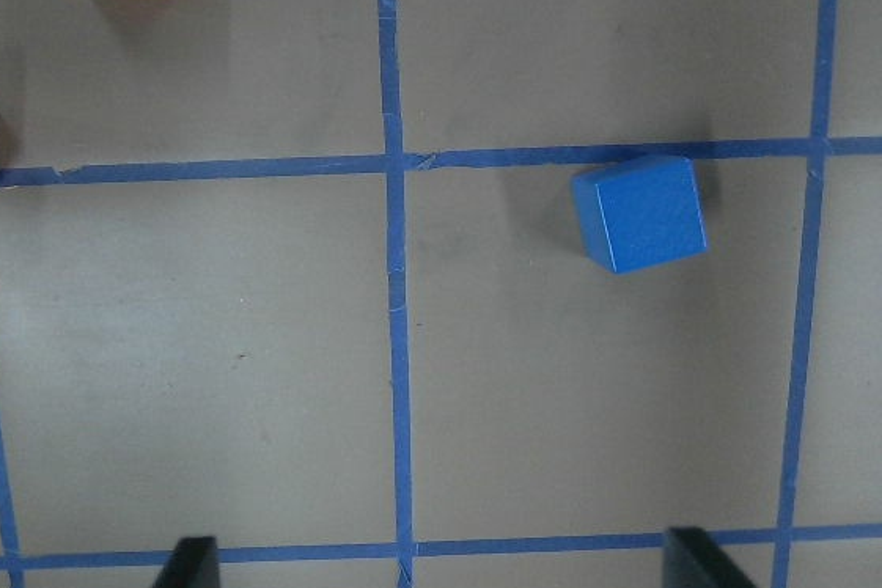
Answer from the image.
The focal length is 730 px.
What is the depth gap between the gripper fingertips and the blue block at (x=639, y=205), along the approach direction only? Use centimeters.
21.5cm
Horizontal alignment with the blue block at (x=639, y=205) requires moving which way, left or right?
right
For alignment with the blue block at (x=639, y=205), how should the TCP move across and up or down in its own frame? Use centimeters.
right 11.6cm, then up 7.4cm
